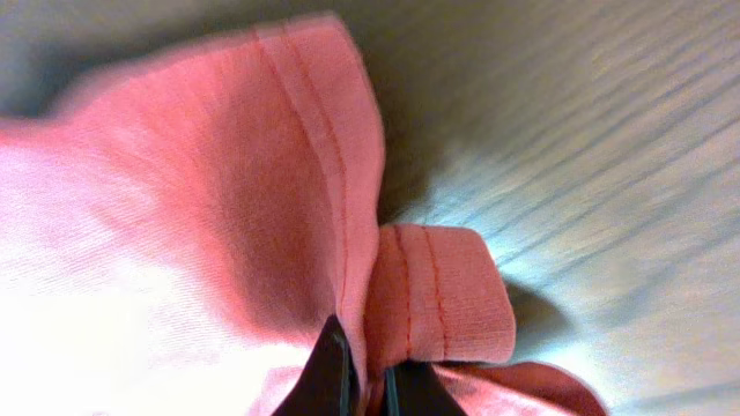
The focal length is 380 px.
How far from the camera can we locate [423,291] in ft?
0.287

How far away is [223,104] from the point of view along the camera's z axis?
0.097m

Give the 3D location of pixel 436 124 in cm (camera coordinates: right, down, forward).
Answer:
(2.0, -2.3, 10.5)

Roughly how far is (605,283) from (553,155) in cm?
4.7

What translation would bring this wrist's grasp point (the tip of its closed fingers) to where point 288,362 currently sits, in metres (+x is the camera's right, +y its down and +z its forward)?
(-0.025, 0.016, 0.026)

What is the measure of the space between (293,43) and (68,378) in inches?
5.63

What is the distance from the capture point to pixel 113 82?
3.87 inches

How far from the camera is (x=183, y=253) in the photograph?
11.1 cm

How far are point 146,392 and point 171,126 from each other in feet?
0.328

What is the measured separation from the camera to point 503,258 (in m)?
0.117

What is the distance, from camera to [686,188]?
10.6cm

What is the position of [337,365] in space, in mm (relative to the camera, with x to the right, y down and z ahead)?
(-5, 29, 67)

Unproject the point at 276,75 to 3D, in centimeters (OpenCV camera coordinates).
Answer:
(-2.3, -3.3, 9.5)

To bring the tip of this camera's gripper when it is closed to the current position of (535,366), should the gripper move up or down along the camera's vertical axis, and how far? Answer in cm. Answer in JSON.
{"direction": "down", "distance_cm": 1.9}

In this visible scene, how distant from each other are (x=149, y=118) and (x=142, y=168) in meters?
0.014

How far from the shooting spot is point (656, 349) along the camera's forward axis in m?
0.125

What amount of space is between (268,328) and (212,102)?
0.068 meters

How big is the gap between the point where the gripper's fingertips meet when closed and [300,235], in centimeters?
3.4

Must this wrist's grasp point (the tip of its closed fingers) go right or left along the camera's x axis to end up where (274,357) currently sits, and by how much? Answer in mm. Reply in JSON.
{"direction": "left", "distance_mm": 30}

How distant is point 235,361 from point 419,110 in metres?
0.100

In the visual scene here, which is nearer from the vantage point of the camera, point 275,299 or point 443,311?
point 443,311

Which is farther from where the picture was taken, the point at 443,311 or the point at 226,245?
the point at 226,245

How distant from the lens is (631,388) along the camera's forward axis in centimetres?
13.1

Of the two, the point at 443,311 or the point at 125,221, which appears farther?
the point at 125,221

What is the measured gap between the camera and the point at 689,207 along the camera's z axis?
0.355 ft
